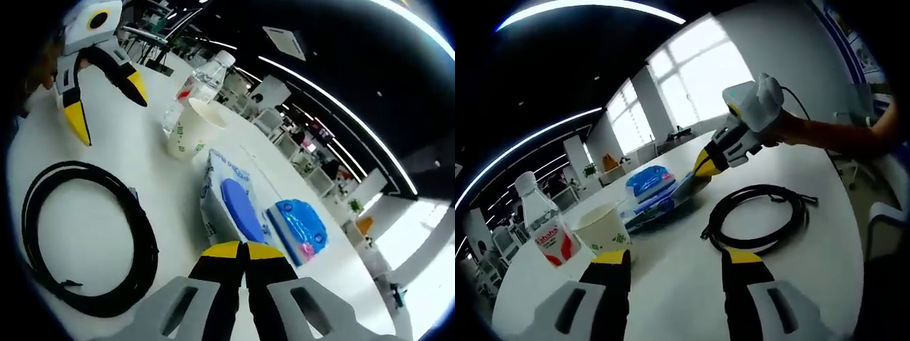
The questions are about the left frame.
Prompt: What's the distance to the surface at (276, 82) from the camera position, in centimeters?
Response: 422.3 centimeters

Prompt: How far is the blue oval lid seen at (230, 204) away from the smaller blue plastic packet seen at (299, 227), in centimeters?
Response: 17.1 centimeters

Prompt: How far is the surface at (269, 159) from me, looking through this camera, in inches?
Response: 25.3 inches

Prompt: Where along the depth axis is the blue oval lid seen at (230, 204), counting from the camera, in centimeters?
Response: 15.9 centimeters

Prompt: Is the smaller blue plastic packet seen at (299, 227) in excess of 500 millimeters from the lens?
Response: nope

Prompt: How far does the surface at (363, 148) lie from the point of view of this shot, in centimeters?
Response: 344.9 centimeters

